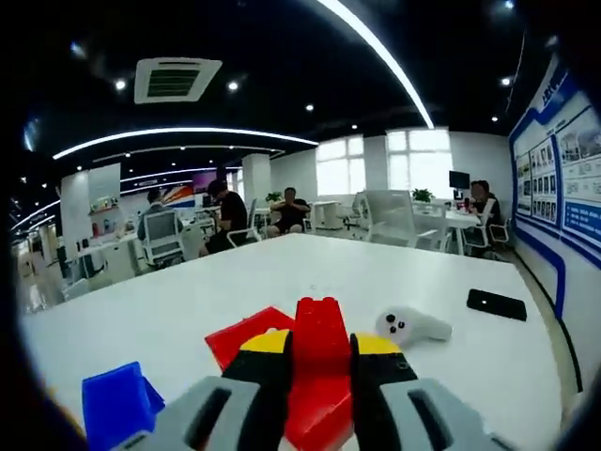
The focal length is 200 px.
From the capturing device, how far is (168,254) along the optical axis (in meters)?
1.86

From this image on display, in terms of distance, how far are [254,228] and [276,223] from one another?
1246mm

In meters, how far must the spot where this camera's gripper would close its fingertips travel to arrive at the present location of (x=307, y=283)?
0.40

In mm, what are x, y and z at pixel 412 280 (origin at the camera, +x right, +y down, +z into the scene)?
(267, 101, 484)

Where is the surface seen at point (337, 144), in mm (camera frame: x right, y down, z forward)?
(647, -2712, 4951)

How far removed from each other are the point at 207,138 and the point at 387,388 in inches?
201.53

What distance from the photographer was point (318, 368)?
0.275 feet

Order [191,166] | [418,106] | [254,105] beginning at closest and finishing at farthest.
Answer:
[418,106] < [254,105] < [191,166]

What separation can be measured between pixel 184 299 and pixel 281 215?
3.11 metres

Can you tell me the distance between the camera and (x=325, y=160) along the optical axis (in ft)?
17.21

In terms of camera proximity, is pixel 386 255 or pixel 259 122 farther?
pixel 259 122

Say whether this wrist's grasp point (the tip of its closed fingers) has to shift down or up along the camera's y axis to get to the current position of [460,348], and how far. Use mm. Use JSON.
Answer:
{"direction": "down", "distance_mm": 120}

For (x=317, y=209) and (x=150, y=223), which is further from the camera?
(x=317, y=209)

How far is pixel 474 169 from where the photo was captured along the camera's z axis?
301.7cm

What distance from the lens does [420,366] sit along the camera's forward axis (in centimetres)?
21.3

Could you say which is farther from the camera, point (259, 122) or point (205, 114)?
point (259, 122)

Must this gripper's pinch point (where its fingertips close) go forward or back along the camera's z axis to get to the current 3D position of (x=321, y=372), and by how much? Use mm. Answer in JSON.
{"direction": "back", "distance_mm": 41}

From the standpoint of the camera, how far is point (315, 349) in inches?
3.54

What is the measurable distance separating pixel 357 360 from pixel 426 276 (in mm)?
514

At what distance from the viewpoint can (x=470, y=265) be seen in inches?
20.57

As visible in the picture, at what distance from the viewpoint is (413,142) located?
148.77 inches

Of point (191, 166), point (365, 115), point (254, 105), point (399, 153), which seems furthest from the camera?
point (191, 166)

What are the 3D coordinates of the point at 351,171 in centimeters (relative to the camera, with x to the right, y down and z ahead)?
(98.4, -186.8, 489.2)

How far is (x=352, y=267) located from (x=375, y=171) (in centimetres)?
454.0

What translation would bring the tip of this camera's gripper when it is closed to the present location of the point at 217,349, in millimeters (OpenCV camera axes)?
(-108, 71, 60)

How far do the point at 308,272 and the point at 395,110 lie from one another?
4109 millimetres

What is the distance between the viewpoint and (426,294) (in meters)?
0.41
